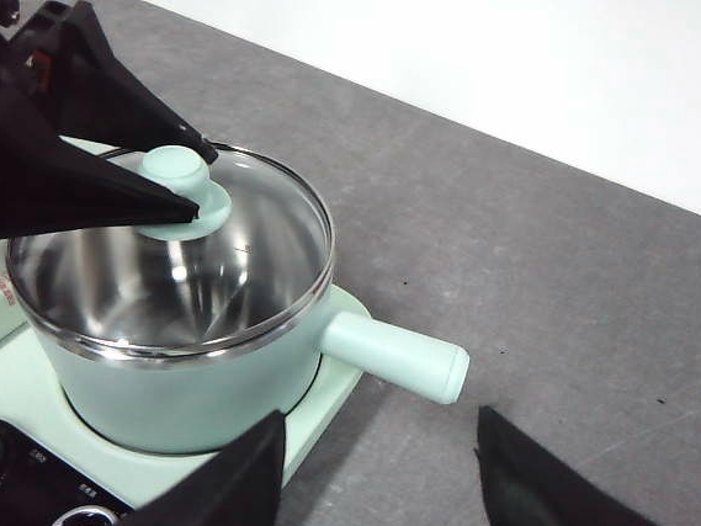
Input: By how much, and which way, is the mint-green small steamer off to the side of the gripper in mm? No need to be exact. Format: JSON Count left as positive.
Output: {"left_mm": 91}
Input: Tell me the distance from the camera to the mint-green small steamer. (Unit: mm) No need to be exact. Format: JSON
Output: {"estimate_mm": 251}
